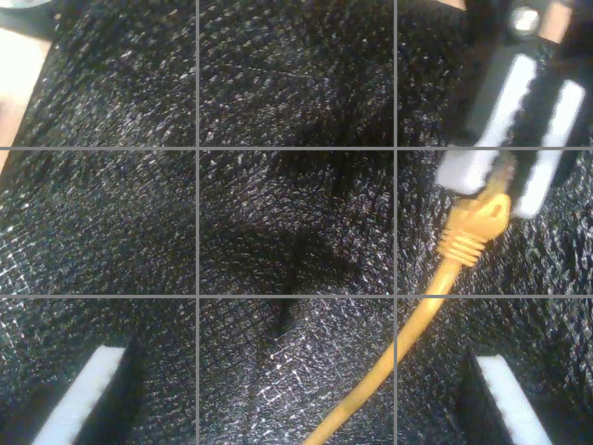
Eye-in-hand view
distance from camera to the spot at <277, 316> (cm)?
41.8

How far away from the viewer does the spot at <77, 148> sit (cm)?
41.9

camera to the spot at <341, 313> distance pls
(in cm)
42.2

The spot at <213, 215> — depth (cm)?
42.0

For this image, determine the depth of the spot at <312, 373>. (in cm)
41.6

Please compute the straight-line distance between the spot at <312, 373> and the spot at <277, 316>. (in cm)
4.9

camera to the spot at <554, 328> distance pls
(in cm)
43.5

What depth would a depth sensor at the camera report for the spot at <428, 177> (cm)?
43.4

